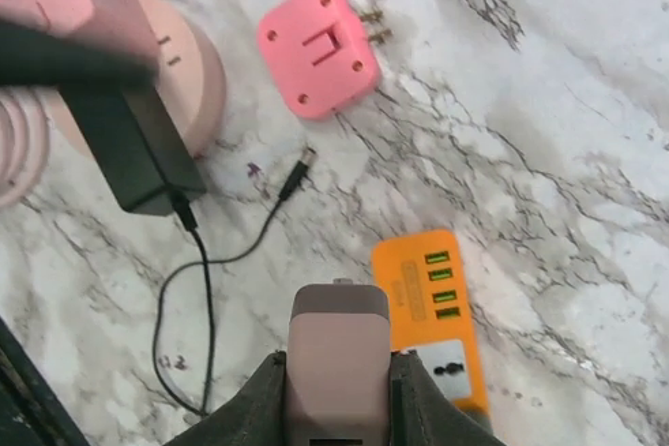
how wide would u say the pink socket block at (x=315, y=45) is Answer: 5.8 centimetres
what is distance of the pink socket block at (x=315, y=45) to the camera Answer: 30.1 centimetres
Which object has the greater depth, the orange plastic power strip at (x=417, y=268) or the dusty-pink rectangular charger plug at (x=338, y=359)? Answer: the orange plastic power strip
